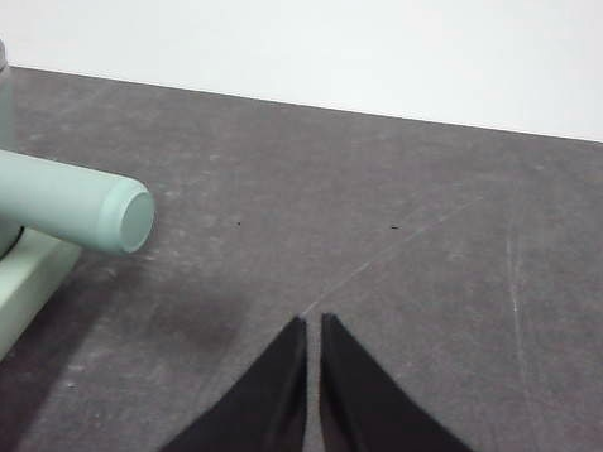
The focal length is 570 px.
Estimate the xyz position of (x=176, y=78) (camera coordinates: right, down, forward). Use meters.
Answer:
(-0.159, -0.187, 0.720)

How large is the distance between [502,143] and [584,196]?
140 millimetres

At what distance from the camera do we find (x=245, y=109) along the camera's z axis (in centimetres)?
69.0

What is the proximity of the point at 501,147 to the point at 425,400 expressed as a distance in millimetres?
446

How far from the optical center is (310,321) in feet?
1.172

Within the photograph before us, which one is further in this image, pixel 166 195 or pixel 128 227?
pixel 166 195

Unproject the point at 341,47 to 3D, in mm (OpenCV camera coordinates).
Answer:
(50, -219, 688)

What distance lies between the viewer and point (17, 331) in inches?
10.95

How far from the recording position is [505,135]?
2.340 ft

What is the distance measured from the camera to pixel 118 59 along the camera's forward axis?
2.335 feet

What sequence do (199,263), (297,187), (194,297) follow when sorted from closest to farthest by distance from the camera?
(194,297)
(199,263)
(297,187)

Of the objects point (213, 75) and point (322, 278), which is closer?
point (322, 278)

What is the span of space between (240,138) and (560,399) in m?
0.401

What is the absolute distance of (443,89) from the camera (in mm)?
706

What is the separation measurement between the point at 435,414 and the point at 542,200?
1.071ft

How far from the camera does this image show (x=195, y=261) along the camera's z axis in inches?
15.71

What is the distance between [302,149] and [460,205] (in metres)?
0.175

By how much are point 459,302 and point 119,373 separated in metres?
0.222

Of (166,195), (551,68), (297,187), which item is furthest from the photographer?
(551,68)

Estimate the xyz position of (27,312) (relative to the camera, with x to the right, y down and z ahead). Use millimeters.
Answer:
(-133, 42, 283)

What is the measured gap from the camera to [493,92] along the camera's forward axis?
2.313ft

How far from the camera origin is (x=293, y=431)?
10.0 cm

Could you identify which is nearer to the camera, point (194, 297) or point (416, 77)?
point (194, 297)
